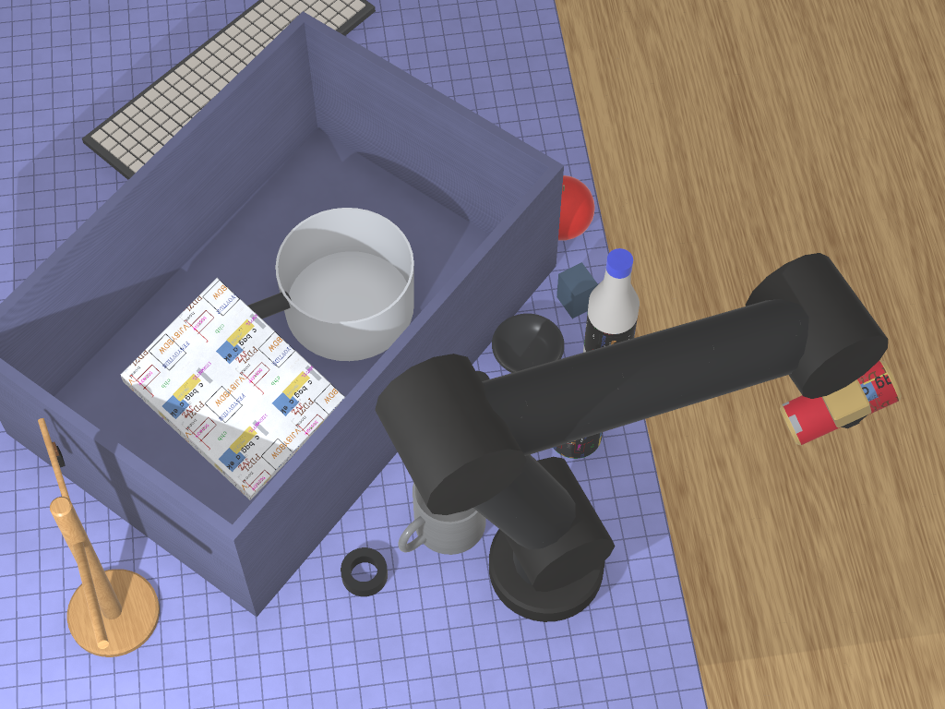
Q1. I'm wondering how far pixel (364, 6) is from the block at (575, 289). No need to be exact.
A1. 0.6 meters

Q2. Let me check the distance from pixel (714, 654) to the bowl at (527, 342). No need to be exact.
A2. 0.9 meters

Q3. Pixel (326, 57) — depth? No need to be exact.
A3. 2.2 meters

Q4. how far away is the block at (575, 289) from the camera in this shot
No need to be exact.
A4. 2.1 meters

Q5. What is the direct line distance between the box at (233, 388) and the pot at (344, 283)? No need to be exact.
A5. 0.3 meters

